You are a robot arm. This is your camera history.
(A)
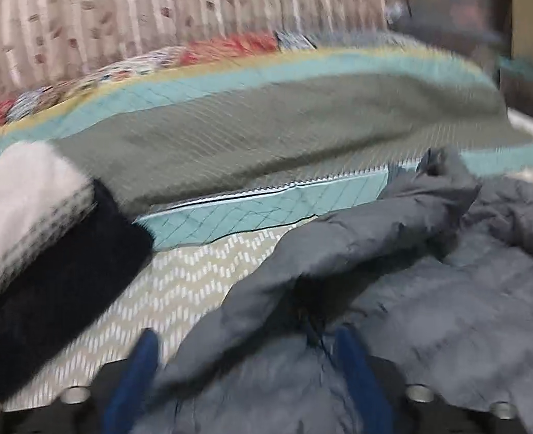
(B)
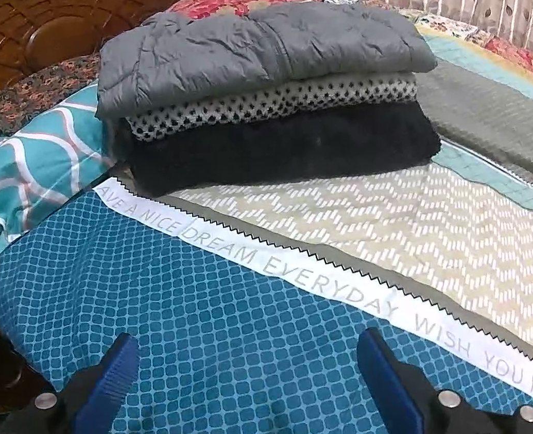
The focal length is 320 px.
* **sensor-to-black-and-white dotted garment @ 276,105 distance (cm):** 38
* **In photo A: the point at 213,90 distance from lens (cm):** 57
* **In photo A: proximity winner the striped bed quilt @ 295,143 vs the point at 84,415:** point at 84,415
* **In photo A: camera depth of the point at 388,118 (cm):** 59
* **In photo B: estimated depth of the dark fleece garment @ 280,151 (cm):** 40
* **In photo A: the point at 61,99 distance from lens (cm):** 56
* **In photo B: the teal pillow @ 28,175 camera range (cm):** 33
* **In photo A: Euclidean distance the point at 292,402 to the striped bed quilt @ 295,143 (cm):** 42
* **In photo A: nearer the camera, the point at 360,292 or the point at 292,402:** point at 292,402
